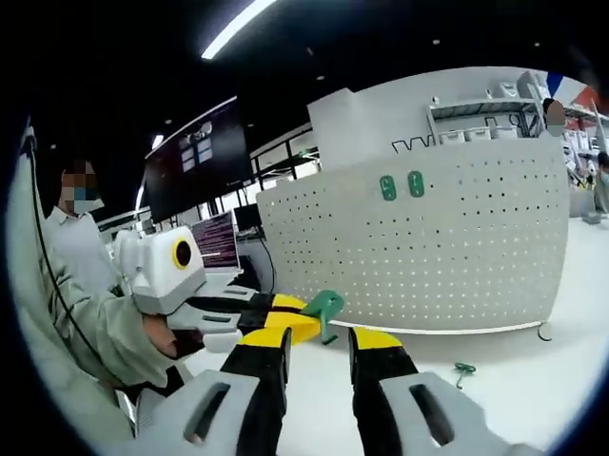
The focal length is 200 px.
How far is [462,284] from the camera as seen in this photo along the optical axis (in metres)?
0.290

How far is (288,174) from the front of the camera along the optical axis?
4.144 meters

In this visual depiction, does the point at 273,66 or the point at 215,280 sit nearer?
the point at 215,280

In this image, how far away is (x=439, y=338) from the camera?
322mm

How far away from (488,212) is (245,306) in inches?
14.32

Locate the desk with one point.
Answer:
[514,371]

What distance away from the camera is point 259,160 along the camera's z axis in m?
4.513

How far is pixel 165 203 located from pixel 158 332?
820 millimetres

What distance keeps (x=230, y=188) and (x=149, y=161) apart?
20.92 inches

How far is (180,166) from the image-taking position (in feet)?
2.150

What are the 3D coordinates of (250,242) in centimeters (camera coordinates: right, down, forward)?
(-90.4, 12.7, 269.7)

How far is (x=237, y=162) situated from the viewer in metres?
0.620

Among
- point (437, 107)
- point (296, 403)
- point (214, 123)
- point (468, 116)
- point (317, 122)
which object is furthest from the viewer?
point (317, 122)

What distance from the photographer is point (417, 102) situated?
204.5 centimetres

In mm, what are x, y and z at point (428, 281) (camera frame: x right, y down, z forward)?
(212, 90, 329)

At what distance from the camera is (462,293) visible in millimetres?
292

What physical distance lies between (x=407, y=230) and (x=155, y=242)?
355 mm

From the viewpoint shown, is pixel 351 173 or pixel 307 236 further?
pixel 307 236
